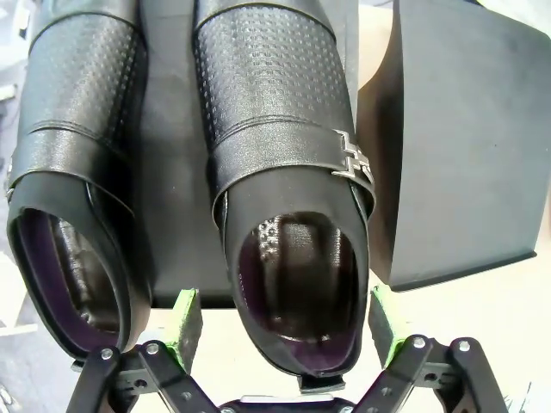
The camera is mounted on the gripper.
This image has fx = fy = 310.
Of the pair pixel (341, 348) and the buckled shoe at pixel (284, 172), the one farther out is pixel (341, 348).
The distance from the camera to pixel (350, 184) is 0.13 m.
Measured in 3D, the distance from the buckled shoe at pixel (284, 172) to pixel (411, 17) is 0.17 m.
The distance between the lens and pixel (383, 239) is 0.26 m.
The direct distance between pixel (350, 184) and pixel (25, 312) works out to 1.66 m.
